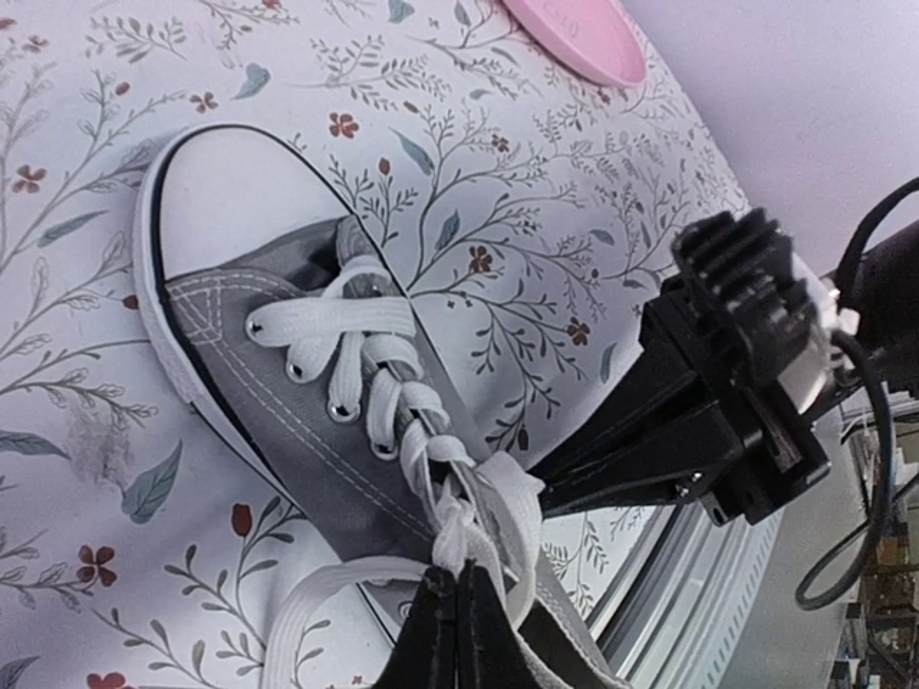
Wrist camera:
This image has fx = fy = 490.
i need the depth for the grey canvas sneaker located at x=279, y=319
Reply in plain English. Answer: The estimated depth of the grey canvas sneaker located at x=279, y=319 from the camera is 12.0 centimetres.
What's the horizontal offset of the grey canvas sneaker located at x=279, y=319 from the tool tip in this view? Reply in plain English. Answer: The lateral offset of the grey canvas sneaker located at x=279, y=319 from the gripper fingertips is 4.6 centimetres left.
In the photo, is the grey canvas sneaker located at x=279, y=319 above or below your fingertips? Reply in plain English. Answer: The grey canvas sneaker located at x=279, y=319 appears above the fingertips in the photo.
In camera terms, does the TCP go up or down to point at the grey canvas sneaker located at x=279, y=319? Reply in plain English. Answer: Pointing the TCP at the grey canvas sneaker located at x=279, y=319 means moving it in the image up.
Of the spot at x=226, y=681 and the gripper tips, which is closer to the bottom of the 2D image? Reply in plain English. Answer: The spot at x=226, y=681 is closer to the bottom edge than the gripper tips.
